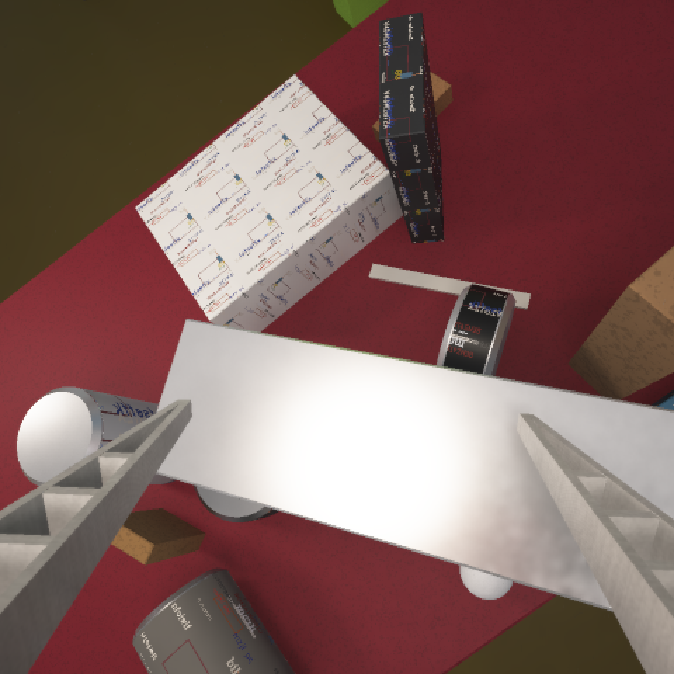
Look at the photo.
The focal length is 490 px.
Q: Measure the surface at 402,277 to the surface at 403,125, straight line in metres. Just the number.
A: 0.147
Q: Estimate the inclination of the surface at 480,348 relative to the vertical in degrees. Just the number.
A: 77
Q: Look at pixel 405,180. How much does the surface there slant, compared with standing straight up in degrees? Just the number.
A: 0
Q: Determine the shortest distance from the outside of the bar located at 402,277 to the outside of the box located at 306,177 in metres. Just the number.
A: 0.020
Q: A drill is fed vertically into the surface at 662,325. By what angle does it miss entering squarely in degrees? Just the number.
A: 90
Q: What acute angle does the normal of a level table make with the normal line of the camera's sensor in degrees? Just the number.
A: 22
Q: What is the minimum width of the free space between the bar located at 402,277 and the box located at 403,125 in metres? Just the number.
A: 0.026
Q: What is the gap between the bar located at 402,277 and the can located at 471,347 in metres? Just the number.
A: 0.019
